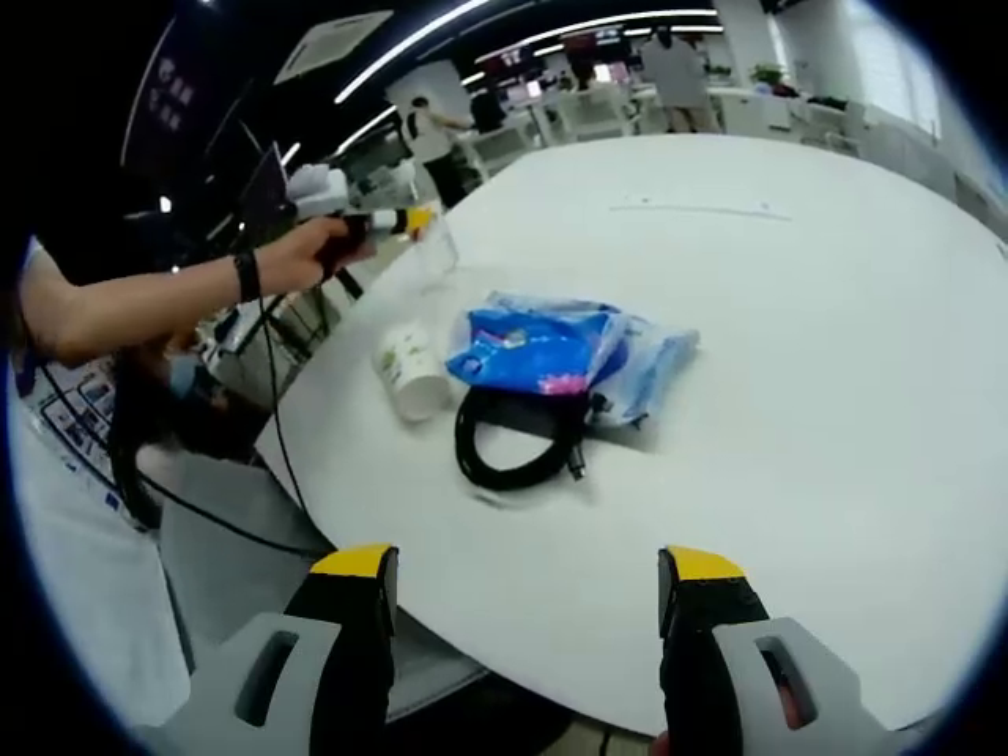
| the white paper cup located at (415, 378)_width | 5 cm |
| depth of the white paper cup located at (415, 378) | 28 cm |
